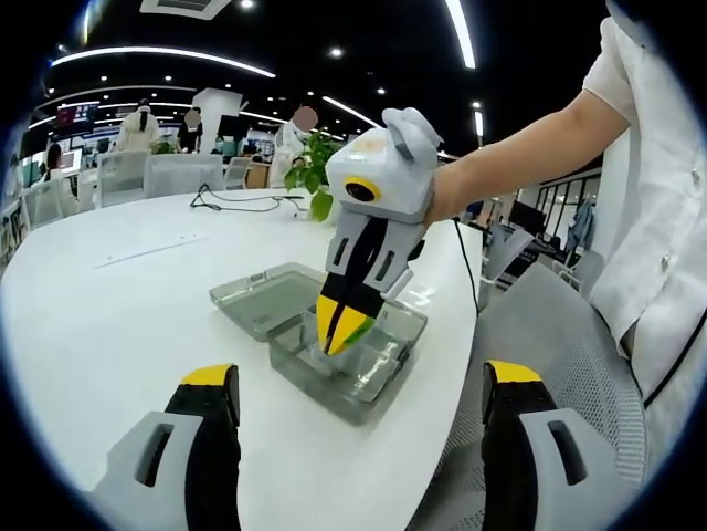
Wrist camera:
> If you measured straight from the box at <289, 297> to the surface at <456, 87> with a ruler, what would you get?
4422 millimeters
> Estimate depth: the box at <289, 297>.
It's about 298 millimeters away.
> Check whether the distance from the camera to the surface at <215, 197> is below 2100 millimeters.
yes
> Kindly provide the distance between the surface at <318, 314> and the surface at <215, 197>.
Roughly 937 millimeters in a straight line.
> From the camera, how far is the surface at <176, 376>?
Its depth is about 156 millimeters.
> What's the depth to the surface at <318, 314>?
Close to 195 millimeters.
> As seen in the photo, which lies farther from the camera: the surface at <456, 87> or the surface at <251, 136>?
The surface at <251, 136> is the farther one.
